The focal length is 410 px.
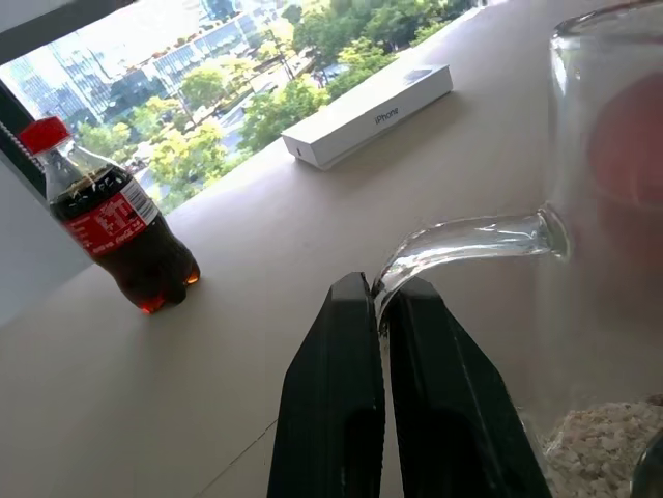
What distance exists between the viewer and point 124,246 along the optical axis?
294mm

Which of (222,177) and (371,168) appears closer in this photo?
(371,168)

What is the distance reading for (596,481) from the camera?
123 millimetres

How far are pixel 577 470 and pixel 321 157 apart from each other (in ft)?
1.168

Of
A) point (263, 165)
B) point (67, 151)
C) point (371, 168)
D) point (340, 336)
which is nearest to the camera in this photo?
point (340, 336)

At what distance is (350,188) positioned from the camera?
363 millimetres

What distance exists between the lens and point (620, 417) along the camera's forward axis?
0.135m

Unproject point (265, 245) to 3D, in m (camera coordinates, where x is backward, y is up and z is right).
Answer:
(-0.345, 0.003, -0.057)

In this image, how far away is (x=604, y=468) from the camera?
0.125m

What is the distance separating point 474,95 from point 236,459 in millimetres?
379

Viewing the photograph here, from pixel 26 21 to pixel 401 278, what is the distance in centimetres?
61.1

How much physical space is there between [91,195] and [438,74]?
0.350 m

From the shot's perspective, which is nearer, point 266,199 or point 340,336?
point 340,336

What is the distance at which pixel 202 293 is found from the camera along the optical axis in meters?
0.326

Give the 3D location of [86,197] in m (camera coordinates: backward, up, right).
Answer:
(-0.276, 0.035, -0.169)

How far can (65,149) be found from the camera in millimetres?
275

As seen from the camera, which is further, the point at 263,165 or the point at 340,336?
the point at 263,165

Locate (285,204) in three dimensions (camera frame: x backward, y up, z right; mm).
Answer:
(-393, 43, -46)

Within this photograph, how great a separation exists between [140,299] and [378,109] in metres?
0.294

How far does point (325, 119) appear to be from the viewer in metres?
0.456

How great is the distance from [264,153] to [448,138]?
0.267 metres

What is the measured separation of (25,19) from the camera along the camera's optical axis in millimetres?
477

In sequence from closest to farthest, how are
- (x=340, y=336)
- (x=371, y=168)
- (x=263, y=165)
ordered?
(x=340, y=336) → (x=371, y=168) → (x=263, y=165)
